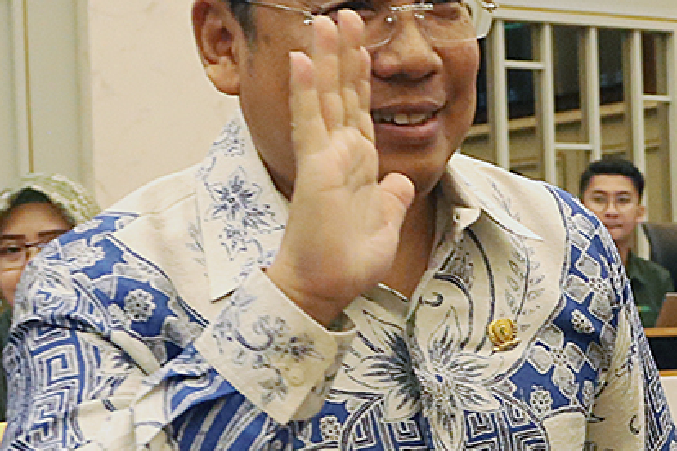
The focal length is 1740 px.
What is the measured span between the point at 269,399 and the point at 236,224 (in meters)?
0.19

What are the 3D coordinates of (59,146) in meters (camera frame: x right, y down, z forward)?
(-0.88, -0.25, 5.56)

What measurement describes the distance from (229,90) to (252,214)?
0.08 m

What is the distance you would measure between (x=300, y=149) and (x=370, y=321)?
0.16m

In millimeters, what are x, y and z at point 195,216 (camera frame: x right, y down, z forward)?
(-86, -5, 1057)

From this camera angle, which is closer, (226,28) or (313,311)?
(313,311)

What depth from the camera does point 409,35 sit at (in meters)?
1.00

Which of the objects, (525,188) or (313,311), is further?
(525,188)

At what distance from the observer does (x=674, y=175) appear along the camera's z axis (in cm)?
692

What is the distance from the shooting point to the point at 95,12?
5504 mm

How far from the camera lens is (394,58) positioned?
3.28 ft

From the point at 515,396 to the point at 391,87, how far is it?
20 centimetres

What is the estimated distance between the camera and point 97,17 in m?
5.51

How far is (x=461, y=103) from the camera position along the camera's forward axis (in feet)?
3.43

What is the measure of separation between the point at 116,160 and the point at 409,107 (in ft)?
14.8

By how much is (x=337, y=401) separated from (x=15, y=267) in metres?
2.50

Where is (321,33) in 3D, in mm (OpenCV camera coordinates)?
(-9, -101, 921)

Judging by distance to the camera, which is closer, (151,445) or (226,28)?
(151,445)

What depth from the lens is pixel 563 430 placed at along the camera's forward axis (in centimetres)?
105

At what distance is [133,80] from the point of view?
5.53 meters

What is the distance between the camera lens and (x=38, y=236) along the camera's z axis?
135 inches
